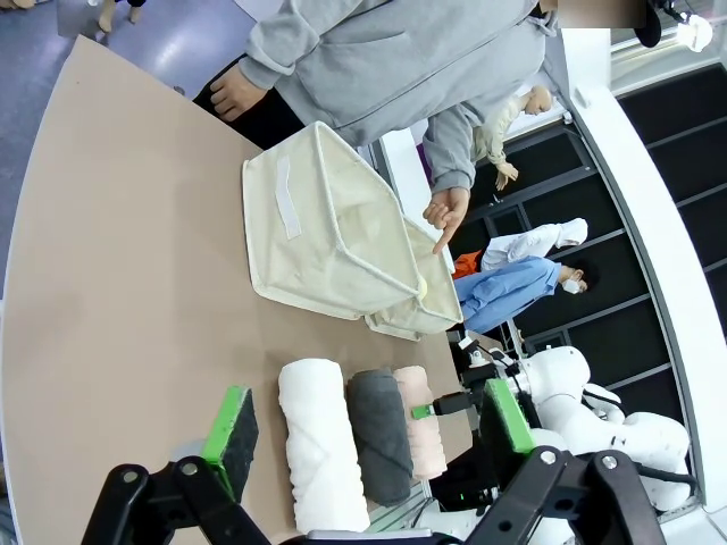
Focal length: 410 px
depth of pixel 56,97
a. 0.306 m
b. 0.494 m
a
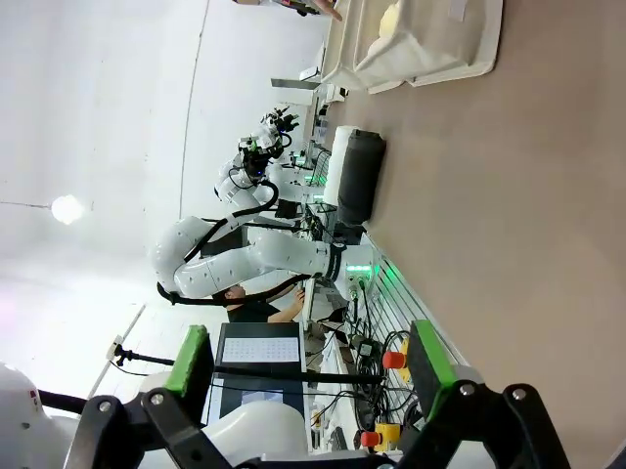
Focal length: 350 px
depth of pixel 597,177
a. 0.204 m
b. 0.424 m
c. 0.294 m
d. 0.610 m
a
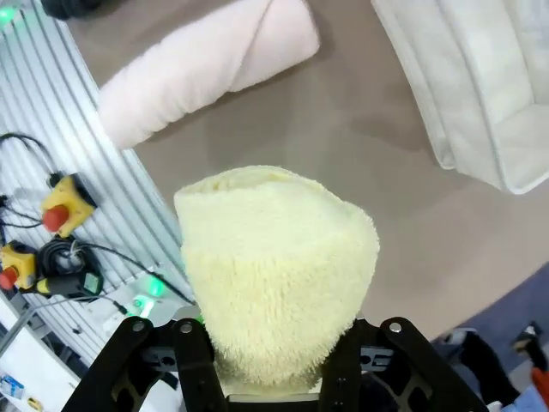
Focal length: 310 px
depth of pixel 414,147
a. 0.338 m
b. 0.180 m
a
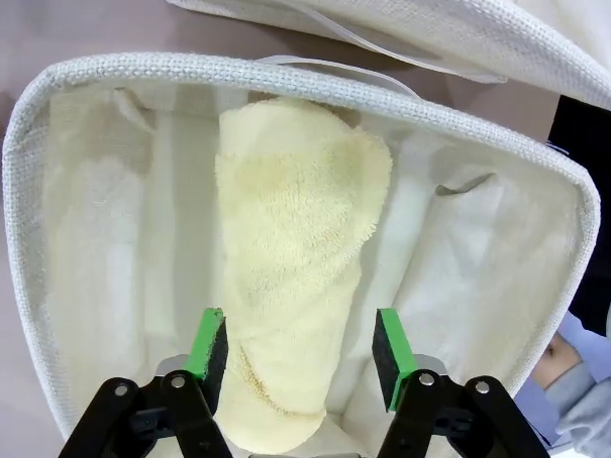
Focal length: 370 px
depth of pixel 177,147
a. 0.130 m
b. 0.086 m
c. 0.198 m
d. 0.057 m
c
